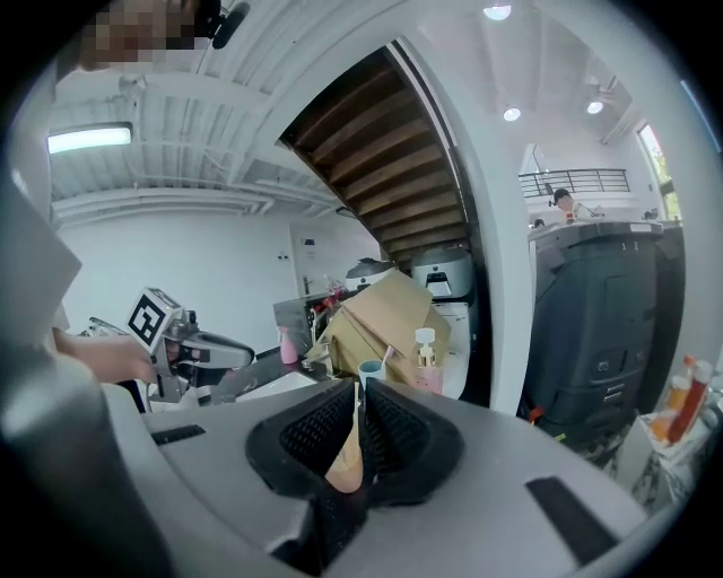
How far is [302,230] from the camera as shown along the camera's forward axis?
300.6 centimetres

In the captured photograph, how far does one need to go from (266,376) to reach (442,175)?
2.20 metres

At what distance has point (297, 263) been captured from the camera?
292.6 centimetres

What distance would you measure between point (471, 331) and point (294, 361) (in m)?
1.32

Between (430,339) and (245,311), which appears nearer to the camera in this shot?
(430,339)

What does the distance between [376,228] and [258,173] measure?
182.0cm

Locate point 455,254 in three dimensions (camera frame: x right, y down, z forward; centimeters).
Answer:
(78.7, -30.5, 131.2)

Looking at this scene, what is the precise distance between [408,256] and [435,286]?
138.3cm

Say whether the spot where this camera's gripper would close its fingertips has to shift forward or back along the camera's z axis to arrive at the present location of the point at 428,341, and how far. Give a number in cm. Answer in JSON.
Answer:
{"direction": "forward", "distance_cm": 21.3}

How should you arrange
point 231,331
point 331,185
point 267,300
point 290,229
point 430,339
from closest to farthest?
point 430,339
point 331,185
point 231,331
point 267,300
point 290,229

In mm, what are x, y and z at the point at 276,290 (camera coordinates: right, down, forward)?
(-1406, 0, 2611)

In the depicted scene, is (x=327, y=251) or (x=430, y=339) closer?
(x=430, y=339)

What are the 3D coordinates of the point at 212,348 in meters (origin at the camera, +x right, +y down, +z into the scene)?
(-0.207, 0.080, 0.185)

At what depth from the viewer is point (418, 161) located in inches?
54.00

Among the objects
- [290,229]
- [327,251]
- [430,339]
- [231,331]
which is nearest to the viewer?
[430,339]

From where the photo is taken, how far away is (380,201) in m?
1.93

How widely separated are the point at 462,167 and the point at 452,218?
702 mm

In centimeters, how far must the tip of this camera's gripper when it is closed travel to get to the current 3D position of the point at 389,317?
48.1

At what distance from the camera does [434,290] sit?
139.5 cm

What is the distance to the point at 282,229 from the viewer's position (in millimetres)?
2717

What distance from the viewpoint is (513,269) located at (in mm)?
444

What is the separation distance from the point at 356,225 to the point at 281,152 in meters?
2.79

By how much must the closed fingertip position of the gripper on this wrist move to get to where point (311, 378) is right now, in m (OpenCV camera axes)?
(-0.215, 0.331, 0.571)

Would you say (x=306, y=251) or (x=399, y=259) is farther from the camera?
(x=306, y=251)

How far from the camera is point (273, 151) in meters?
1.36

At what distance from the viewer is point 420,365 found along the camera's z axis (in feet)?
1.07

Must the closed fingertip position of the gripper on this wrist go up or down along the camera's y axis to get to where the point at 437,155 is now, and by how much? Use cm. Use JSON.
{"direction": "up", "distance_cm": 131.3}
